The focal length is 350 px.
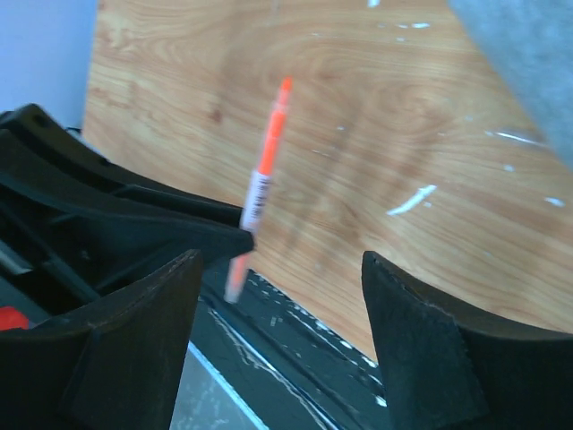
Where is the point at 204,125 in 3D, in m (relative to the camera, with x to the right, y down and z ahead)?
(-0.081, -0.088, 0.353)

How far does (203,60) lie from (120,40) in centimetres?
20.6

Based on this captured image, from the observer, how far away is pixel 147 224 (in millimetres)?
165

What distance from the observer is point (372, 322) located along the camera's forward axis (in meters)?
0.135

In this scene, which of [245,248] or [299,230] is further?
[299,230]

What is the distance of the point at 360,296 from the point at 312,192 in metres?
0.084

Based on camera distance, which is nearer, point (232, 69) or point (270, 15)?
point (270, 15)

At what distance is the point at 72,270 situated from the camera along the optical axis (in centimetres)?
15.5

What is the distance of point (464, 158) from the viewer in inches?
7.70

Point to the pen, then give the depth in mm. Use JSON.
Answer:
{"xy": [264, 170], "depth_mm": 162}

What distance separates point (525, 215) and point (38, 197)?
0.736 feet

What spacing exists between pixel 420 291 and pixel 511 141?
0.129 metres

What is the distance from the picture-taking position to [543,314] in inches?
6.82

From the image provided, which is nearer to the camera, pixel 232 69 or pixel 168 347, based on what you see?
pixel 168 347

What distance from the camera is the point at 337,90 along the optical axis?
24.9 centimetres

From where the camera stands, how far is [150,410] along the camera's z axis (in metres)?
0.095

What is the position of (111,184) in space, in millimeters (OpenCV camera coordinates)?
(-82, -13, 166)

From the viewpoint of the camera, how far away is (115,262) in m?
0.174
